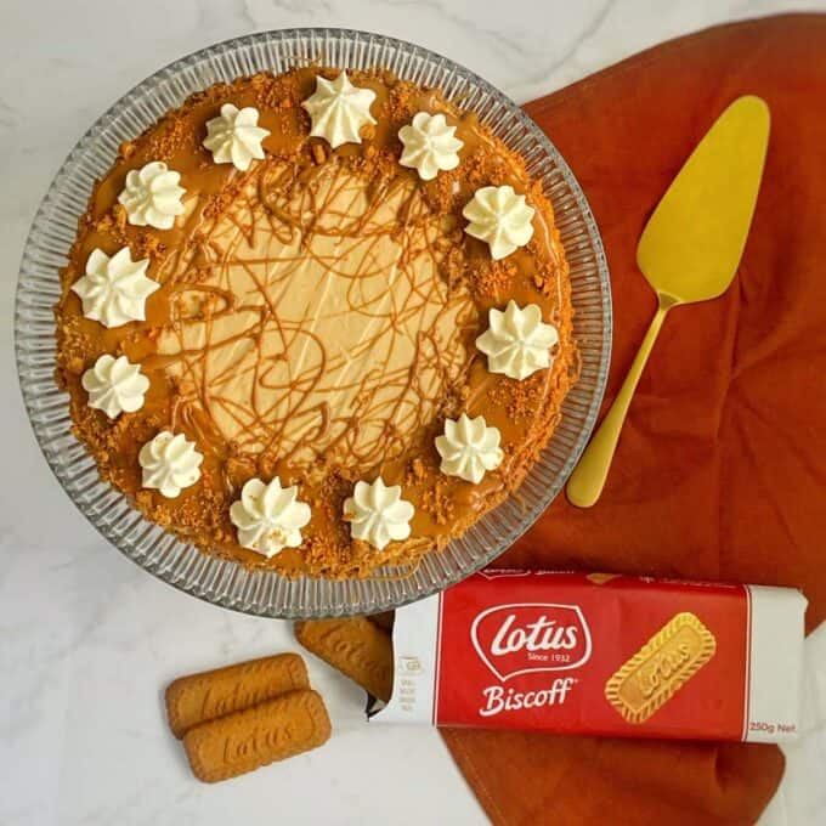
Determine whether the gold cake server is positioned at a distance of less than 30 cm from the camera. Answer: Nope
Please compute the straight-line distance between the red packaging wrapper at (600, 658) and the gold cake server at (688, 252). [centimetres] Answer: 18.9
What's the distance from my viewpoint to the glass cake stand in centimetres? Answer: 64.4
Quick one: depth of the whole cheesecake at (315, 322) in centimetres? Answer: 60.7
What depth would a depth sensor at the camera report for the red packaging wrapper in centimetres? Answer: 67.8
